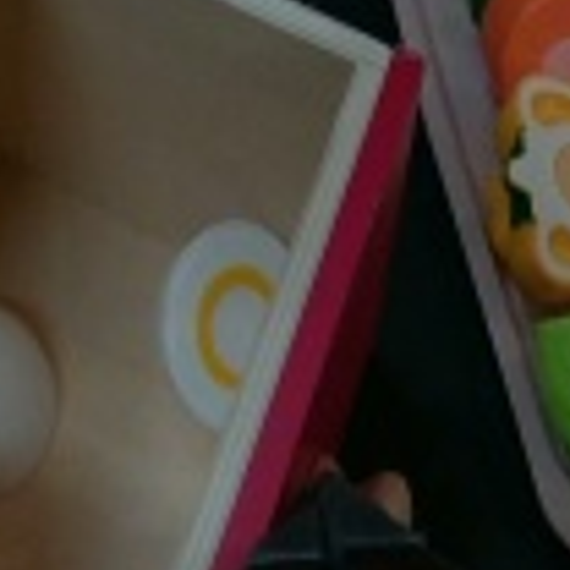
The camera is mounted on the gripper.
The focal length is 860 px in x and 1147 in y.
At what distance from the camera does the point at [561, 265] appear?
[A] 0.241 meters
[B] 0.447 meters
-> A
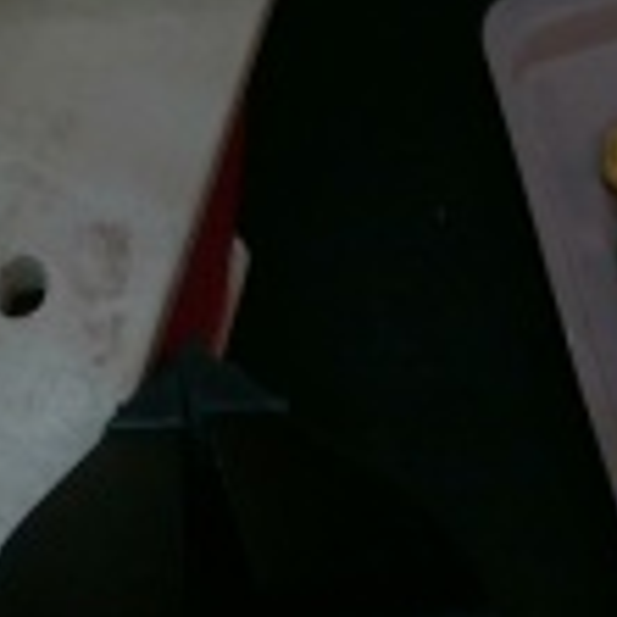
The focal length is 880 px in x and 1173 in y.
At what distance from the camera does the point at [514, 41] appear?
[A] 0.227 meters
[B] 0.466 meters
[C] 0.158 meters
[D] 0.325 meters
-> D
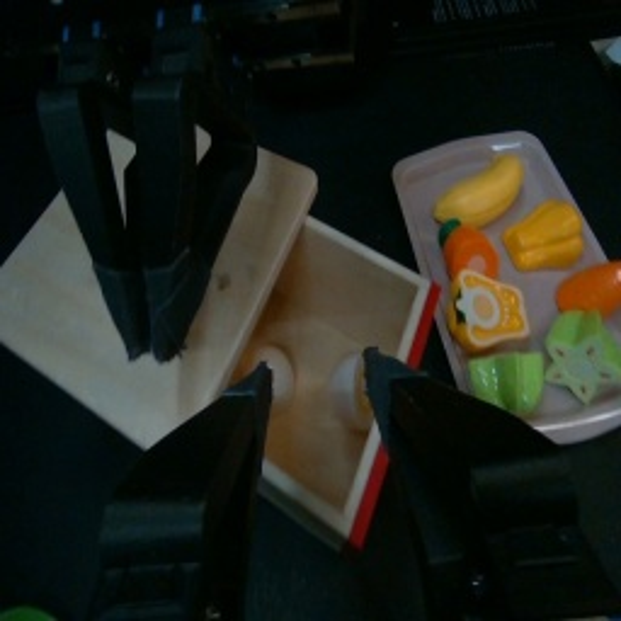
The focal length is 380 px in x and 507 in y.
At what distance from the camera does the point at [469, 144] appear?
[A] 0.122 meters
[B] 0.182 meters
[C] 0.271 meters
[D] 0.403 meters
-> D
